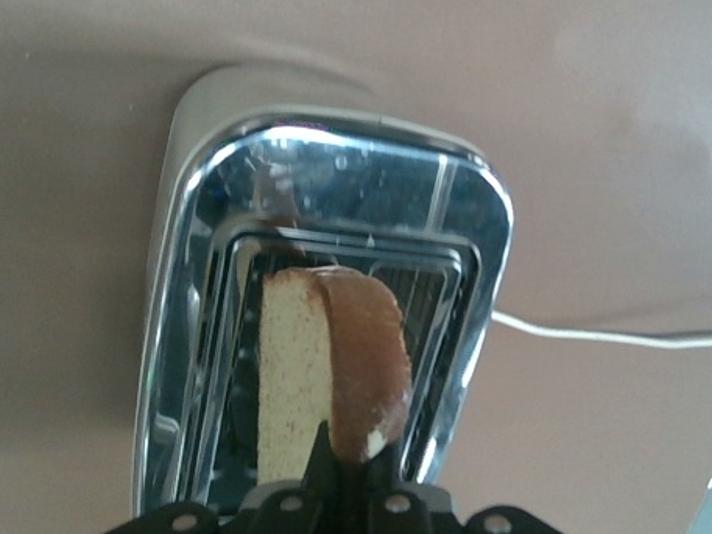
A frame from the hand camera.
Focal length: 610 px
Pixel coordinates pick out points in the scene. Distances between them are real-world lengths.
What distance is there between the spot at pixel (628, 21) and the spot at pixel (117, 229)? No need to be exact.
Close to 41 centimetres.
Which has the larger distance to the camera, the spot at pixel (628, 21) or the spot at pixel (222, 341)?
It's the spot at pixel (628, 21).
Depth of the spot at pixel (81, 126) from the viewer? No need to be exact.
38 centimetres from the camera.
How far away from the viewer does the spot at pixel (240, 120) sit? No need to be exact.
23 centimetres, roughly.
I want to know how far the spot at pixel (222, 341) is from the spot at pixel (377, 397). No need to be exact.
~14 centimetres
